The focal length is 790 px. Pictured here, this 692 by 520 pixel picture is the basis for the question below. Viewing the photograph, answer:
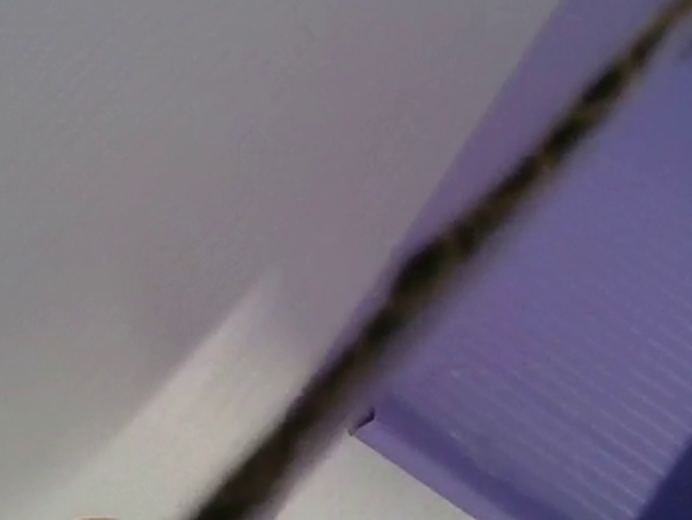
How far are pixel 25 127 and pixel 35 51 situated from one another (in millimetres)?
21

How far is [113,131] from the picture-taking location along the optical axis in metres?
0.206

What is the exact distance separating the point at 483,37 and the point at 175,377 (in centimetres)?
12.6

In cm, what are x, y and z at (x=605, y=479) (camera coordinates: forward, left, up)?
(21.4, -6.9, -5.9)

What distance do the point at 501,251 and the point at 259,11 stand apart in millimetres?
93

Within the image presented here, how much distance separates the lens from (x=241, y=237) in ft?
0.683

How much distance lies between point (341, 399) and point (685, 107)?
127 mm

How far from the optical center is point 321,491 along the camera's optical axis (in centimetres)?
20.5

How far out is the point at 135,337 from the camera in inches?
7.95

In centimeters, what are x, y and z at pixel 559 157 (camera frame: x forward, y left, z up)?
(22.2, -5.9, 2.8)

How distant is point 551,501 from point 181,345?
10.6 cm

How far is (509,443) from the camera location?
0.212 m

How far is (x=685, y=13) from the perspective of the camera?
23.1cm

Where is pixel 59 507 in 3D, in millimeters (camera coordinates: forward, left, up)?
(195, 74, -64)

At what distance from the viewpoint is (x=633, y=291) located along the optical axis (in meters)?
0.221

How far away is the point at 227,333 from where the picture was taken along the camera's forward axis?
0.205 m

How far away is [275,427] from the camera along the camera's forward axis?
0.672ft

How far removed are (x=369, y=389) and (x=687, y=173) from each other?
10.8 centimetres
